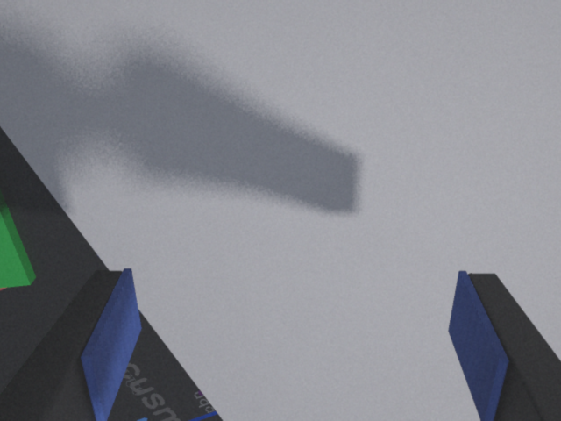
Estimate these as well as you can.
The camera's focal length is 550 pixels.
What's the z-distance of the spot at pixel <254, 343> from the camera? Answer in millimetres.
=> 174 mm
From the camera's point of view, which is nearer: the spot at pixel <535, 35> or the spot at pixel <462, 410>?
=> the spot at pixel <535, 35>
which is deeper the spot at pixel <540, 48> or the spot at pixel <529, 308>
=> the spot at pixel <529, 308>
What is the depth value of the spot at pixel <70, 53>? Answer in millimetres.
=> 133 mm
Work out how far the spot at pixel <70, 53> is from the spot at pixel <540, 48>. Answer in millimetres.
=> 113 mm
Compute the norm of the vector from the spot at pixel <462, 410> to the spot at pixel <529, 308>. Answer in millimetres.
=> 46 mm
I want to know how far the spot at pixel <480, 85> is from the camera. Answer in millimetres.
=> 134 mm
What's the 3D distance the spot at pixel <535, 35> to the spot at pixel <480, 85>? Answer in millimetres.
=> 16 mm
